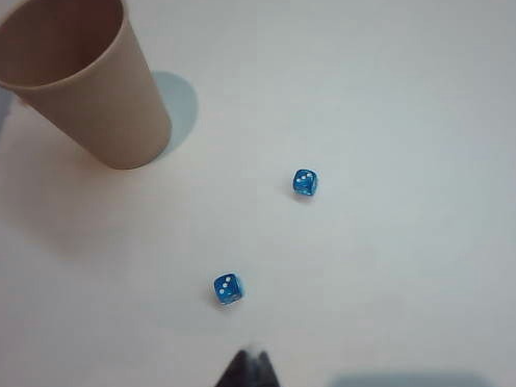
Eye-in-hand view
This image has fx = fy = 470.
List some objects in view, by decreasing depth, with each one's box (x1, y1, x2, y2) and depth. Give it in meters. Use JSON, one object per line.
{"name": "blue die", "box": [292, 170, 317, 196], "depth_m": 0.273}
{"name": "blue die", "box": [214, 273, 243, 304], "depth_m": 0.246}

